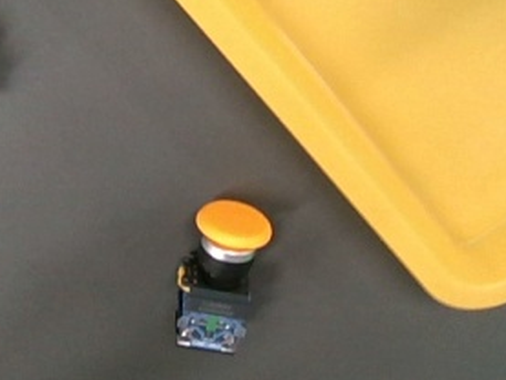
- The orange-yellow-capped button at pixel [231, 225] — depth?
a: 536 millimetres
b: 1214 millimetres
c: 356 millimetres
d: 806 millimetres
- c
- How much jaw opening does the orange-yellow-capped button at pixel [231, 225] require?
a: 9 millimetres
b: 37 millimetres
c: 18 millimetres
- b
